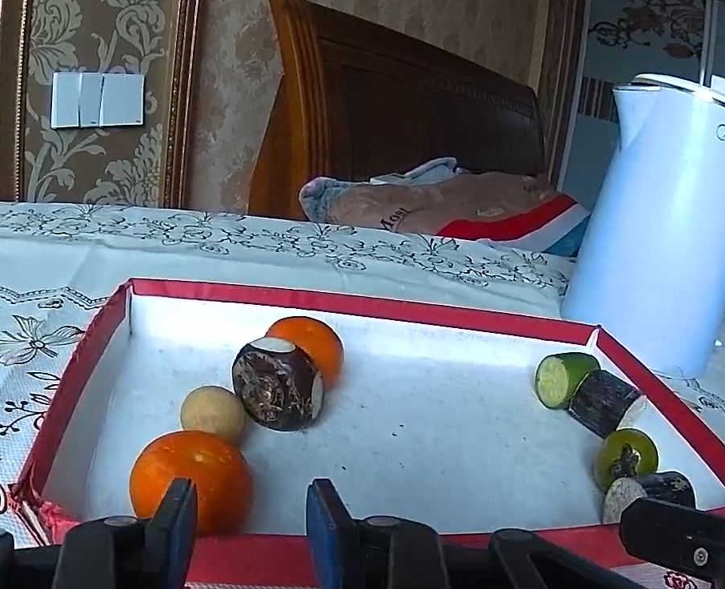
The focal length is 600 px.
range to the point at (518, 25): 2387 millimeters
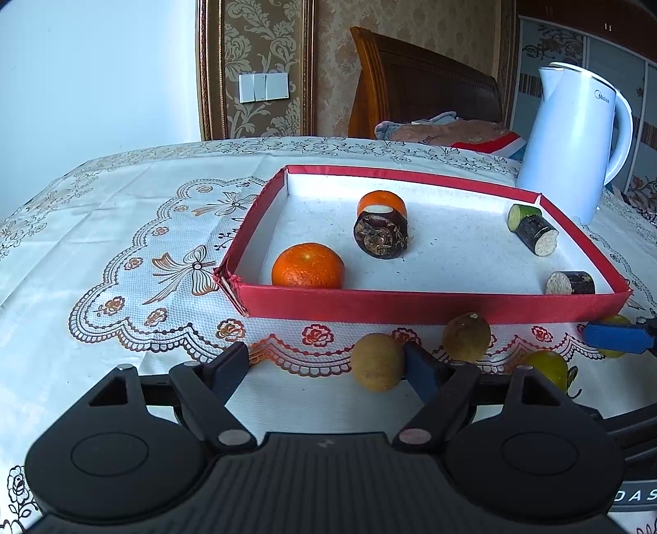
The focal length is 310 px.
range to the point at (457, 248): 255 millimeters
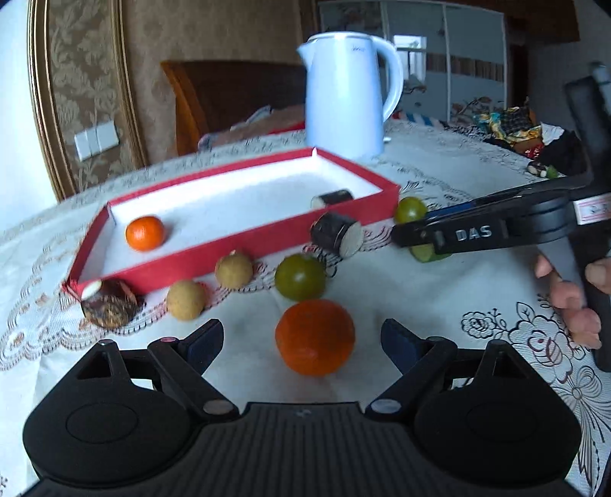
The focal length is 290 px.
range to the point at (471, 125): 1210 millimeters
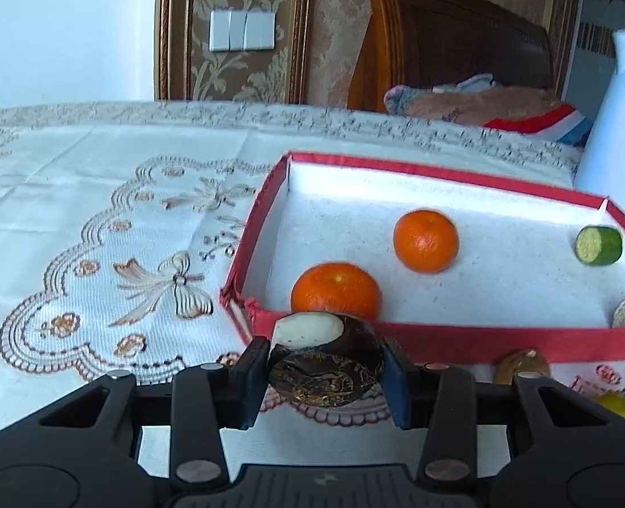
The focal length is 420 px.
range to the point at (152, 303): 223 millimeters
